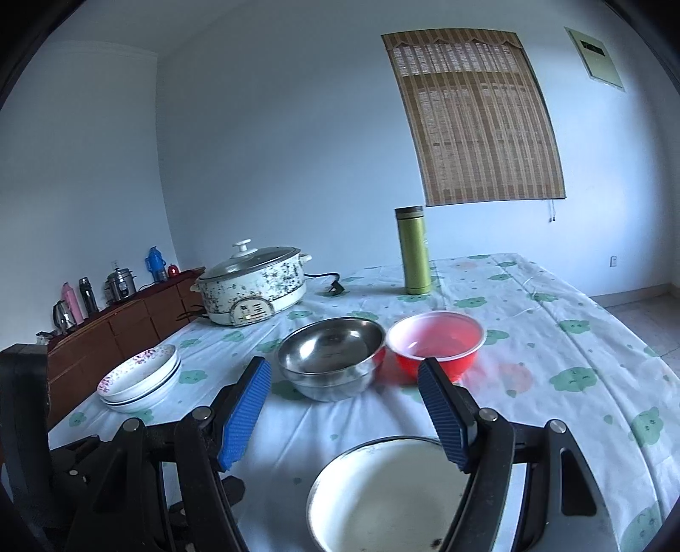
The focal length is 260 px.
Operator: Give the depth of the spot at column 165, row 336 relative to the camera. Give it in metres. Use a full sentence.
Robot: The spot at column 165, row 336 has a depth from the camera of 1.90 meters.
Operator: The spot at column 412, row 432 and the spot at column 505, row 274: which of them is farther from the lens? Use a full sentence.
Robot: Between the spot at column 412, row 432 and the spot at column 505, row 274, the object deeper in the scene is the spot at column 505, row 274.
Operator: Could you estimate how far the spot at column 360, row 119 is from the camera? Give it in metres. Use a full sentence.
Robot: From the lens, the spot at column 360, row 119 is about 1.61 meters away.
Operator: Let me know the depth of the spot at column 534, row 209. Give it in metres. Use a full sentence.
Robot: The spot at column 534, row 209 is at a depth of 1.48 meters.
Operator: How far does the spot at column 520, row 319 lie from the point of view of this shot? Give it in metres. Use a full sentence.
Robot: The picture puts the spot at column 520, row 319 at a depth of 0.35 meters.
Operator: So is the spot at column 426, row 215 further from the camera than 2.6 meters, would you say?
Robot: No
